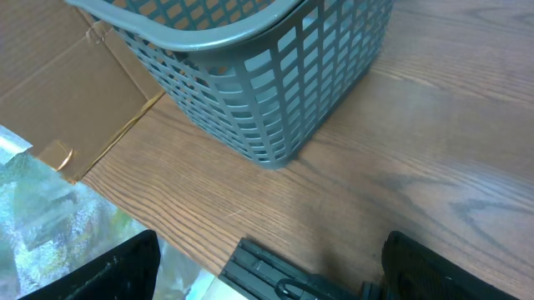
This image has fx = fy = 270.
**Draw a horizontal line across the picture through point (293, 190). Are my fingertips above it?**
No

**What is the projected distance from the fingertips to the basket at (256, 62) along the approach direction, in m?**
Approx. 0.171 meters

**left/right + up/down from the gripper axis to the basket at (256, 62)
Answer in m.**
0.010 meters to the left; 0.037 meters up

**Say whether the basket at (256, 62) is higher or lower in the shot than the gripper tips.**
Higher

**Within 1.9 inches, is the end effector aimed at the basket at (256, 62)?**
Yes

